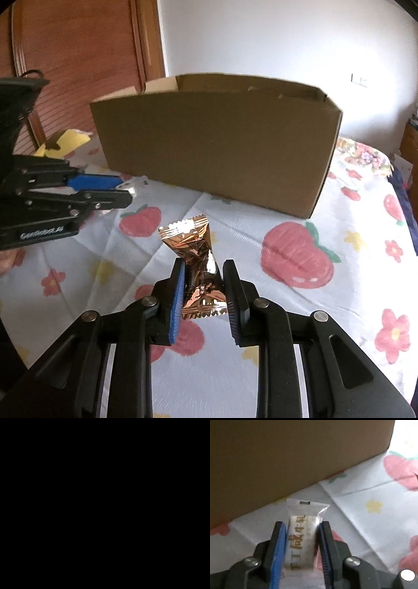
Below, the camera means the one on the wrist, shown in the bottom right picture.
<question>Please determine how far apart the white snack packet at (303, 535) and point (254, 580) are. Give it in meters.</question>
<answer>A straight line from the white snack packet at (303, 535) to point (254, 580) would be 0.05 m long.</answer>
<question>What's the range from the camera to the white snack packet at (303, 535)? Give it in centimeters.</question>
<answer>In camera coordinates, the white snack packet at (303, 535) has a depth of 12 cm.</answer>
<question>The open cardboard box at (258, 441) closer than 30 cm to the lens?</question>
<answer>Yep</answer>
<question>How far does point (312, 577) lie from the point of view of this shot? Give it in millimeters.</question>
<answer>Point (312, 577) is at a depth of 147 mm.</answer>
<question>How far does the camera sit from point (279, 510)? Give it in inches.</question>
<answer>The distance from the camera to point (279, 510) is 7 in.</answer>
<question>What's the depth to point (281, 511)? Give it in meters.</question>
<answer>From where the picture was taken, point (281, 511) is about 0.19 m away.</answer>
